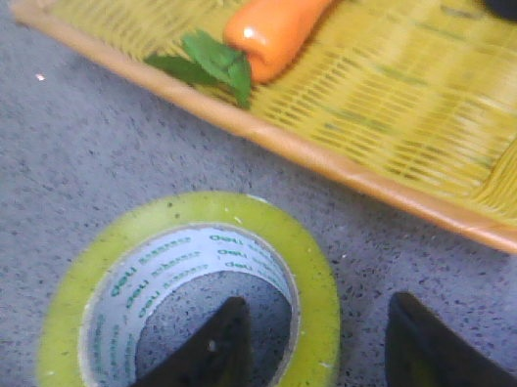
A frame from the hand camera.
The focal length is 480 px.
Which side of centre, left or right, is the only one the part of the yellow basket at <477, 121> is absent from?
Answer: Left
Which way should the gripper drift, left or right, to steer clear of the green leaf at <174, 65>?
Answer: Right
